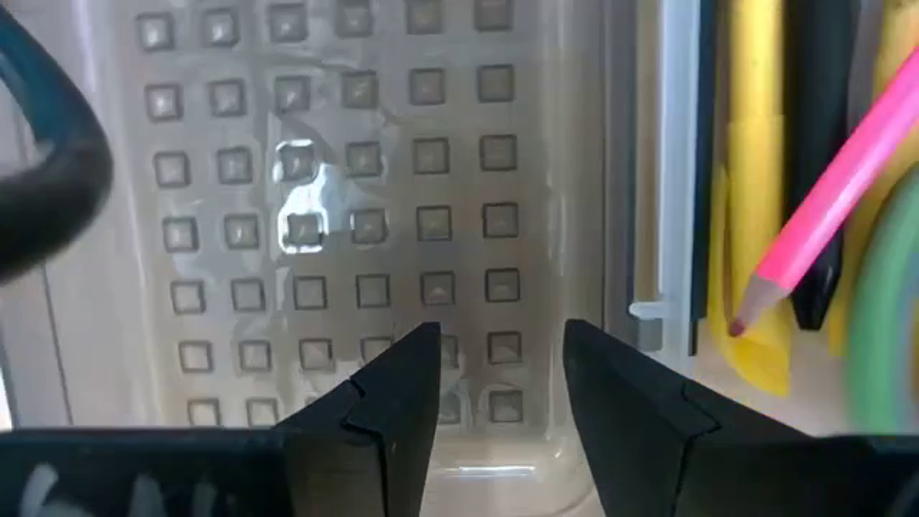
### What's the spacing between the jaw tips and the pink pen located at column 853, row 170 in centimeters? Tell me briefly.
The pink pen located at column 853, row 170 sits 7.8 centimetres from the gripper's fingertips.

